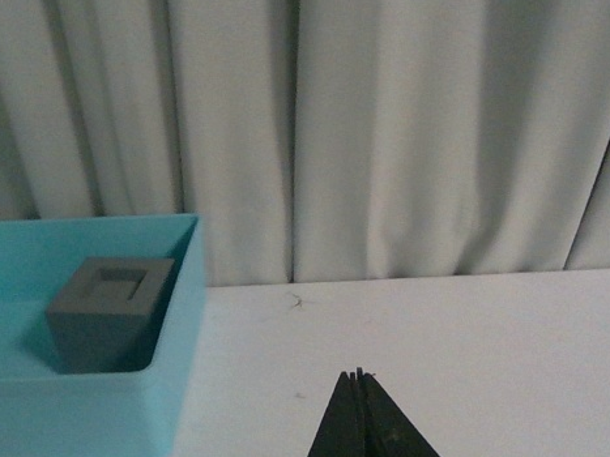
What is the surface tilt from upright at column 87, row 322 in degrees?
4
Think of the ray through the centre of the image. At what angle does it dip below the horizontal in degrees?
29
